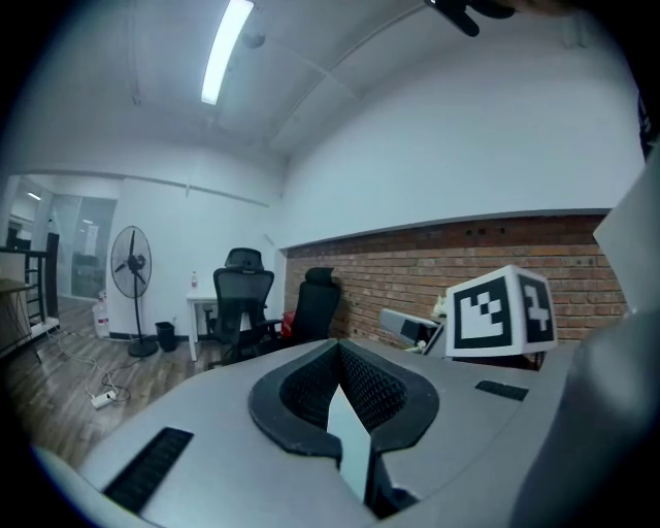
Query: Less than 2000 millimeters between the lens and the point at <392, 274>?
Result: Yes.
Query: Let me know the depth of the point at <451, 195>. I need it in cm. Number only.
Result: 70.6
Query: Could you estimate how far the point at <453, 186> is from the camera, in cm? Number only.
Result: 69.5
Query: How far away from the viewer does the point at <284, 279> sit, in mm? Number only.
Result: 2426
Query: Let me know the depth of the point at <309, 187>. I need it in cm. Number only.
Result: 181.8
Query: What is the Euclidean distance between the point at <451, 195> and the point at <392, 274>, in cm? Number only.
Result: 64.5
